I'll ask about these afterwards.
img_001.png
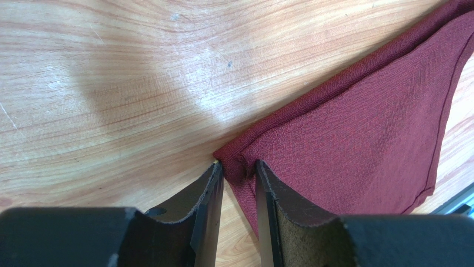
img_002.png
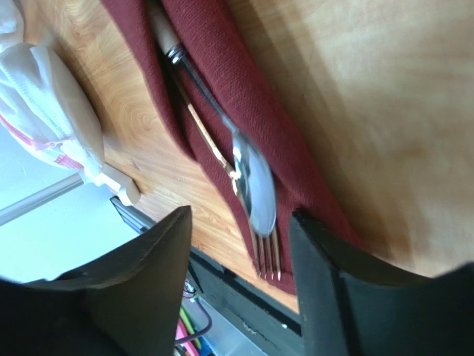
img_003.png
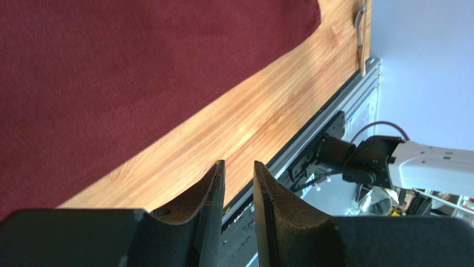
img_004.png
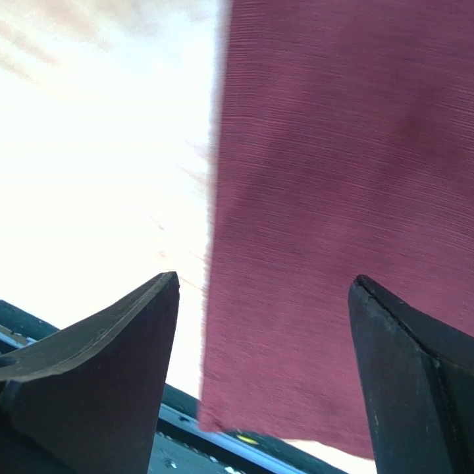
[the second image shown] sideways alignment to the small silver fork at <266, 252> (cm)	right 1.5
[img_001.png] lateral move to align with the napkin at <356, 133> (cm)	right 9.7
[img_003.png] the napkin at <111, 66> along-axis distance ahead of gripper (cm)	8.6
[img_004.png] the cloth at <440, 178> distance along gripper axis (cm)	3.8
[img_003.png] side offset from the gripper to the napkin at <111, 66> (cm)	left 10.5
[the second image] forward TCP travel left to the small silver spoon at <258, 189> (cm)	0.6
